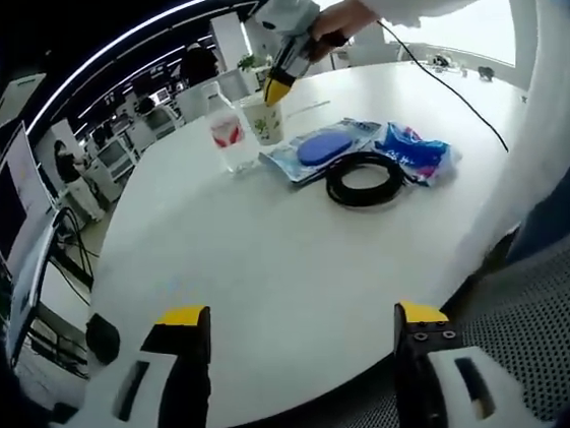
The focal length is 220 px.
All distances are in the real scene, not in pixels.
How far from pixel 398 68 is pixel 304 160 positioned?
45.51 inches

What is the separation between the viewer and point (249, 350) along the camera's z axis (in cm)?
16.6

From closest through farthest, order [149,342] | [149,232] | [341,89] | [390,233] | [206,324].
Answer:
[149,342] < [206,324] < [390,233] < [149,232] < [341,89]

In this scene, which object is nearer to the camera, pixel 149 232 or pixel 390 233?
pixel 390 233

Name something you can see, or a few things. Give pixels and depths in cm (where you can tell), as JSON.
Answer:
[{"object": "round white table", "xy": [275, 266], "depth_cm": 22.6}, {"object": "clear water bottle", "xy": [232, 139]}, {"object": "black cable coil", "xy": [364, 181]}, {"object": "white paper cup", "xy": [267, 124], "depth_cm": 34.6}, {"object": "blue packet", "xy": [321, 151], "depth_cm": 34.8}, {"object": "blue snack bag", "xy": [416, 157], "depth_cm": 27.4}]

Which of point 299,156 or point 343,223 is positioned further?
point 299,156

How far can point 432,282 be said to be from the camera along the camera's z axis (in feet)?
0.52

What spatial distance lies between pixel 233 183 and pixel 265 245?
0.17 metres

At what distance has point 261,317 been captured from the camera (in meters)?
0.19

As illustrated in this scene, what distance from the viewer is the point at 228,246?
26.8 centimetres

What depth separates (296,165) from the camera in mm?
344

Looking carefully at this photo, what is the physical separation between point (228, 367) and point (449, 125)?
57.6 centimetres

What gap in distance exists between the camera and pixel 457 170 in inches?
9.69

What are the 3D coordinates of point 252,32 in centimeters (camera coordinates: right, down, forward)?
(-100.7, -489.2, 418.0)

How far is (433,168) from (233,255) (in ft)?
0.97

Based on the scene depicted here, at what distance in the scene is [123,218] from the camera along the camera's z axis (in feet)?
1.44

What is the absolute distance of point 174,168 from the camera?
1.774ft

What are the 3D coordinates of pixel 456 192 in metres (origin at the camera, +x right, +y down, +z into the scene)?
(0.231, -0.029, 0.220)
